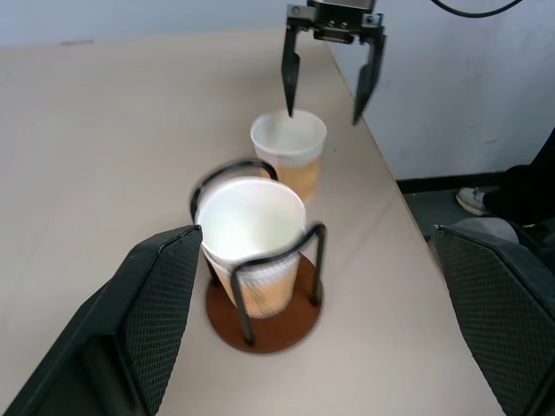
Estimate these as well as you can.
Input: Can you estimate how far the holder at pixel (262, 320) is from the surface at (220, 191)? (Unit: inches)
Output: 4.6
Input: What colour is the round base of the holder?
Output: The round base is reddish brown.
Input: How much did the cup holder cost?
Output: The photo doesn't show what the holder cost, so I can't tell.
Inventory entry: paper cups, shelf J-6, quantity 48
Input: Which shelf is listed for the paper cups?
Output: The paper cups are listed on shelf J-6.
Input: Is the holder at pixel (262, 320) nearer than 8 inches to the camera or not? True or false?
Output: false
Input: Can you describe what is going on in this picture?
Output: A gripper's dark jaws are in the foreground, close to a paper cup standing in a holder on a pale table. A second cup stands behind it, with another dark gripper hanging above it. Part of a person's shoe can be seen on the floor at the right.
